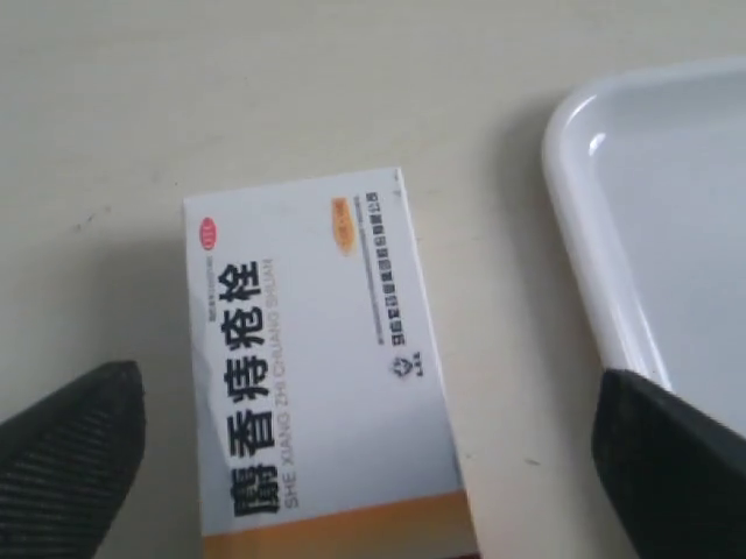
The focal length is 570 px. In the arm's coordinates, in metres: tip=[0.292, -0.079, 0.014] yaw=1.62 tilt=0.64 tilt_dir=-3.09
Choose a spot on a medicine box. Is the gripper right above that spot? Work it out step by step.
Medicine box: pixel (321, 373)
Spot straight below the gripper: (378, 407)
Offset right in the image ≈ -0.013 m
Offset up in the image ≈ 0.007 m
Image right, in the arm's axes = (cos(yaw), sin(yaw)) = (cos(1.62), sin(1.62)) = (-0.049, 0.999)
Image up, in the arm's axes = (-sin(yaw), cos(yaw)) = (-0.999, -0.049)
Move = offset right * image right + offset up * image up = -0.013 * (-0.049, 0.999) + 0.007 * (-0.999, -0.049) = (-0.006, -0.013) m
Goal = tip + move = (0.292, -0.079) + (-0.006, -0.013) = (0.286, -0.092) m
Distance to move = sqrt((-0.006)^2 + (-0.013)^2) = 0.014 m
Lined up (within 0.02 m)? 0.014 < 0.02, so yes
